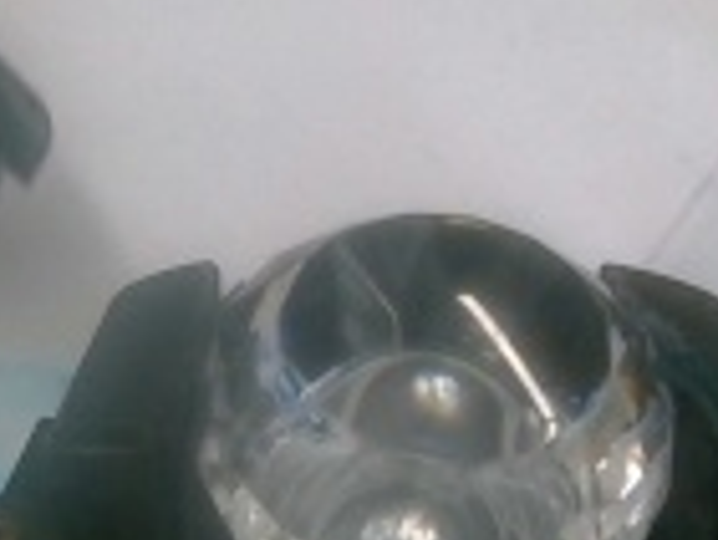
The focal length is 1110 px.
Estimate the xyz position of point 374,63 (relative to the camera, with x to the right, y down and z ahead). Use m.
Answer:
(0.005, -0.075, 0.410)

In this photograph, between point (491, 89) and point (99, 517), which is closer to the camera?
point (99, 517)

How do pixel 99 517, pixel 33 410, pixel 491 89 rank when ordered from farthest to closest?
pixel 491 89, pixel 33 410, pixel 99 517

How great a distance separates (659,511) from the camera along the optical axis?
0.087 meters

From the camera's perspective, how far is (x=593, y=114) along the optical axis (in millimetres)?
400

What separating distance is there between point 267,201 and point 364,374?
267 millimetres

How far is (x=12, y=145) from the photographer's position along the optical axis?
254mm

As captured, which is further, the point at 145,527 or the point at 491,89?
the point at 491,89

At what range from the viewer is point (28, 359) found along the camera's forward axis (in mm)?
291

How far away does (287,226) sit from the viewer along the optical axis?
34.0 centimetres

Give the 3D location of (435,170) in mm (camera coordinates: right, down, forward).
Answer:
(25, -32, 366)

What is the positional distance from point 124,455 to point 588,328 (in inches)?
1.43

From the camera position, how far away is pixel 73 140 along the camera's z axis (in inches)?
14.20

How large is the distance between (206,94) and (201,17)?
0.165 ft

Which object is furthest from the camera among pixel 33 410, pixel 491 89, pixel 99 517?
pixel 491 89

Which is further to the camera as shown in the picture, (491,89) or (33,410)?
(491,89)

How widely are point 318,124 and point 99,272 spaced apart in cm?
10.0

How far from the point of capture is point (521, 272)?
0.289 ft

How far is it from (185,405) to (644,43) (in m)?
0.391

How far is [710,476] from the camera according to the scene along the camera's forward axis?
7.9cm

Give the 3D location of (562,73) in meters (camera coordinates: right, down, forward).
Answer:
(0.075, -0.072, 0.417)

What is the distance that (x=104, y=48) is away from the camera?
40.1 centimetres

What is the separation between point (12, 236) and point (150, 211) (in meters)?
0.042
